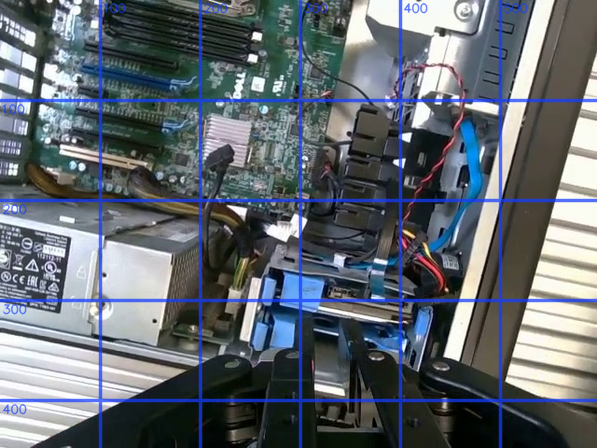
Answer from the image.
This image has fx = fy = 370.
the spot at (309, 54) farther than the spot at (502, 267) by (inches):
5
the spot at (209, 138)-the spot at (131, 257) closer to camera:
spot at (131, 257)
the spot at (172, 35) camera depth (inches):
14
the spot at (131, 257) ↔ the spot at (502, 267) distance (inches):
9
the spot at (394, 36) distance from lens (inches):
12
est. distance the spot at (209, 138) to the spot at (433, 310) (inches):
10
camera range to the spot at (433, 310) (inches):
10
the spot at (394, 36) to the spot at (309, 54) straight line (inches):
4
